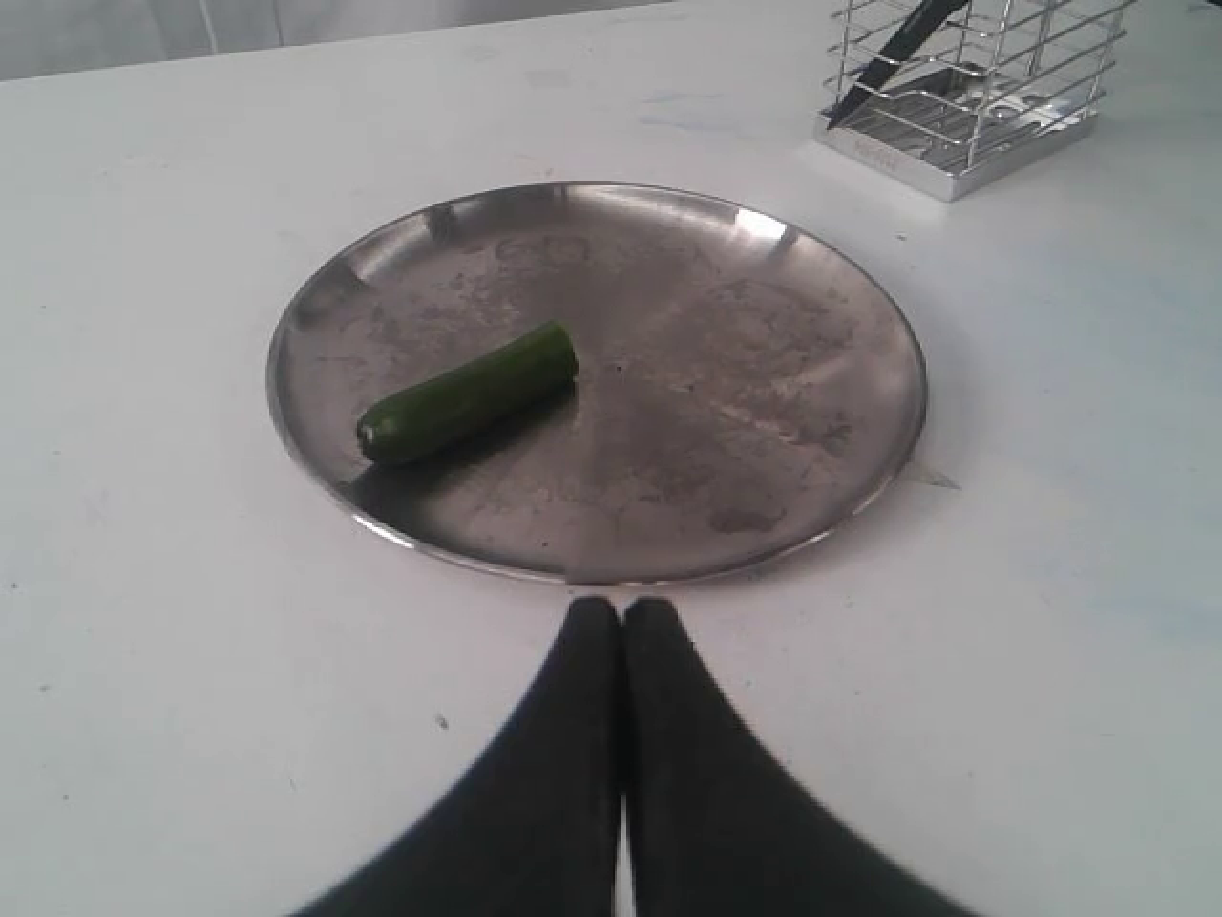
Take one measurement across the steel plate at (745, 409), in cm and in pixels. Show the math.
Physical size: about 25.4 cm
Opposite edges: (268, 383), (925, 383)
Size in pixels = 925 - 268 = 657 px
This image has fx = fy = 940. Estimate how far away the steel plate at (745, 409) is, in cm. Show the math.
Distance = focal length * physical size / size in pixels = 940 * 25.4 / 657 = 36.3 cm
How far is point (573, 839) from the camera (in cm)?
6.8
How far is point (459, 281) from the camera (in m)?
0.428
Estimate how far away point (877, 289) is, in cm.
42.3
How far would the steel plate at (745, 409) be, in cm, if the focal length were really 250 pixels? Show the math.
Distance = focal length * physical size / size in pixels = 250 * 25.4 / 657 = 9.7 cm
